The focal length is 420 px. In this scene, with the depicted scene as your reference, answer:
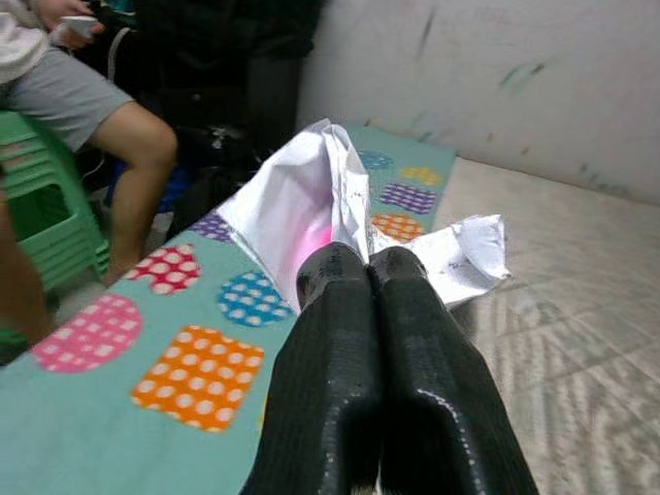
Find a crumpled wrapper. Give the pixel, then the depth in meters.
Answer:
(310, 196), 0.133 meters

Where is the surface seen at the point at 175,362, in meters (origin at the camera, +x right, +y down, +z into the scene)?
(-0.192, 0.144, 0.514)

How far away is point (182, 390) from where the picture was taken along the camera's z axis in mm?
484

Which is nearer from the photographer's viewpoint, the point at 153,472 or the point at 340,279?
the point at 340,279

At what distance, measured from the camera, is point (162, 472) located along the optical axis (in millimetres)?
406

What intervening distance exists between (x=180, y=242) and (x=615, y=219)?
1.07 m

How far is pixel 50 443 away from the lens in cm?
41.5

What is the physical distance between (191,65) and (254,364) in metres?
0.87

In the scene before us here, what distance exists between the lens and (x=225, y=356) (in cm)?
53.5

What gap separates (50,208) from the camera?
1.02m

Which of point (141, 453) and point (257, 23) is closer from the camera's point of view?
point (141, 453)

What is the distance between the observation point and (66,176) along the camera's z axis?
0.95 metres

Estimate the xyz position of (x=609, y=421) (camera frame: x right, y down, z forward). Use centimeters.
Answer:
(36.6, 23.1, 55.0)

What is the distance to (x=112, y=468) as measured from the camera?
1.318 ft

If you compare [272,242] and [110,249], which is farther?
[110,249]

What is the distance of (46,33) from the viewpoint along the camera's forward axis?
88.8 centimetres

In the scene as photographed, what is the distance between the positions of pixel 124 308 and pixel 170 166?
0.50m

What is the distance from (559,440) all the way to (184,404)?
17.83 inches
